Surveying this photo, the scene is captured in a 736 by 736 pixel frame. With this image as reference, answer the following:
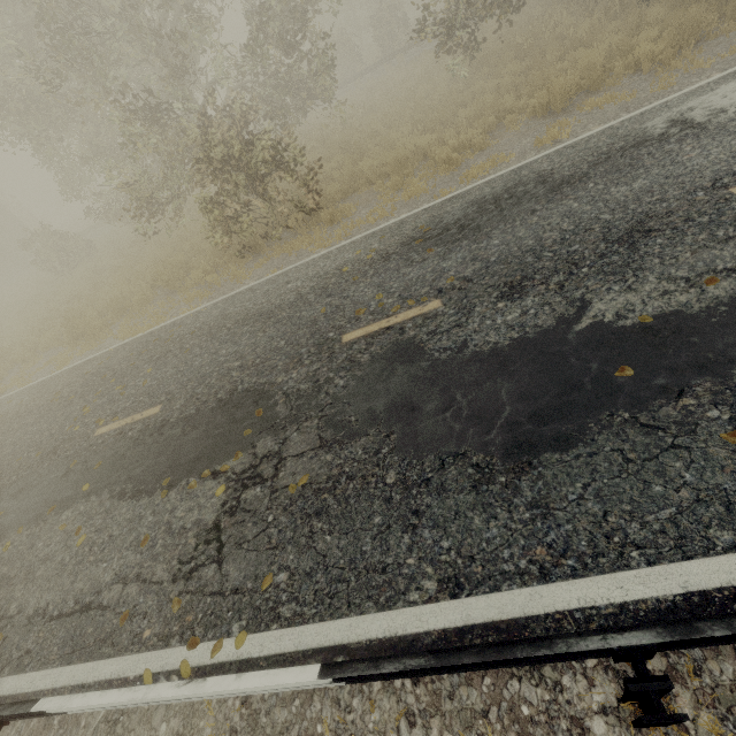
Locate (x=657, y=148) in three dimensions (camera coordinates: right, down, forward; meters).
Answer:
(4.39, -3.33, 5.59)

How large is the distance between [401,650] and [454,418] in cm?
205

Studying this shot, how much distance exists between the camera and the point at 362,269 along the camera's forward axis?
688 centimetres

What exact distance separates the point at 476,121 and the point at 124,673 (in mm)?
12783

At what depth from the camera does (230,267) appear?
10.7 metres

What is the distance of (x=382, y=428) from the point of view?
163 inches

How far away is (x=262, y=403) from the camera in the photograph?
17.5ft

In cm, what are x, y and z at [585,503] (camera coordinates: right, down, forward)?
(171, 106, 289)

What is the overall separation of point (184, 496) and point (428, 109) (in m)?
13.7

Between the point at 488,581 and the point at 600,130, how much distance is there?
807 cm

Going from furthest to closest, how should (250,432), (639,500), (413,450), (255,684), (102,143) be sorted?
(102,143)
(250,432)
(413,450)
(639,500)
(255,684)

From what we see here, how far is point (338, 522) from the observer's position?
363 cm

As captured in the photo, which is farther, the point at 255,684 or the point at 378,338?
the point at 378,338

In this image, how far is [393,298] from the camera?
5750 mm

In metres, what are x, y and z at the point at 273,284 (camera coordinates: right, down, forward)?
(-2.13, -1.87, 8.26)

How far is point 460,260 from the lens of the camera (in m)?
5.70

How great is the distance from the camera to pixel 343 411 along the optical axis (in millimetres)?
4562

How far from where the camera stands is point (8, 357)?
13539mm

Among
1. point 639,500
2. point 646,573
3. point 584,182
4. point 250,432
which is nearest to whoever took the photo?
point 646,573

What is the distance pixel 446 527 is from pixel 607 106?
31.0 feet

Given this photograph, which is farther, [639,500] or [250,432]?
[250,432]

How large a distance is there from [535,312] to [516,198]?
307 centimetres
